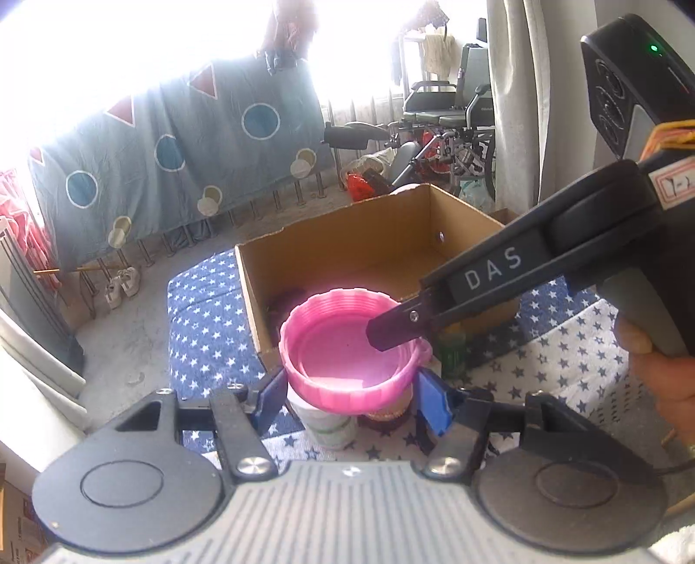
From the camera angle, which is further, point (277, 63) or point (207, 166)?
point (207, 166)

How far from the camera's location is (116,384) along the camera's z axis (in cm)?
106.7

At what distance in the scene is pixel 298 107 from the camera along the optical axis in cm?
168.3

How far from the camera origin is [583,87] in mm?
750

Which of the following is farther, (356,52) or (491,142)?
(356,52)

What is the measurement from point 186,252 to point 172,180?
46.9cm

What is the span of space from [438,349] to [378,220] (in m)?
0.258

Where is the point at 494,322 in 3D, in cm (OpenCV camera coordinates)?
(17.8, 3.3, 37.8)

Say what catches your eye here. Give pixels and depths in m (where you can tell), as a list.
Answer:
- pink ribbed lid (348, 356)
- star-print cloth (204, 330): 0.467 m

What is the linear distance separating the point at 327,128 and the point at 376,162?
1.648 feet

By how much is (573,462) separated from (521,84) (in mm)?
1323

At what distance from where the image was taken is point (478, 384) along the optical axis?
0.329m

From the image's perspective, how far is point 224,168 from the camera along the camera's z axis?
169.7 cm

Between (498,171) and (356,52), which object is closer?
(498,171)

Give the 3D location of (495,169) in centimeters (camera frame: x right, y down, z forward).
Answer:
(69.3, -61.0, 136.5)

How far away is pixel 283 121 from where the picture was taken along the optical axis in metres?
1.693

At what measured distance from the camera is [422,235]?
54.0 cm

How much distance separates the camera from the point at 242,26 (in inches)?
49.51
